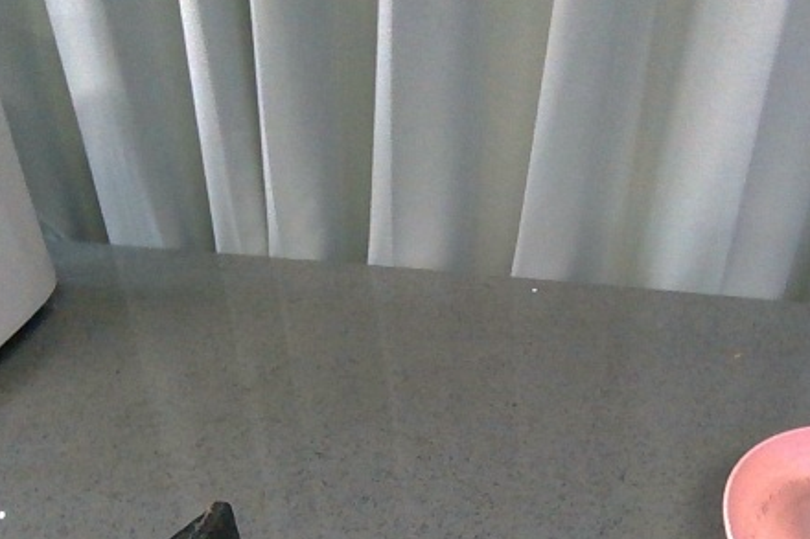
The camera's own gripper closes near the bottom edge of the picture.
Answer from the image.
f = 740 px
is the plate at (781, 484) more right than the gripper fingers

yes

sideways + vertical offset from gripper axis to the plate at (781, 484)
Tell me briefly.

Move the gripper 0.194m to the right and 0.217m down.

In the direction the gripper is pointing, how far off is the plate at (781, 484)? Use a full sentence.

Moving straight along its axis, the tool tip reaches the level of the plate at (781, 484) after 0.287m.

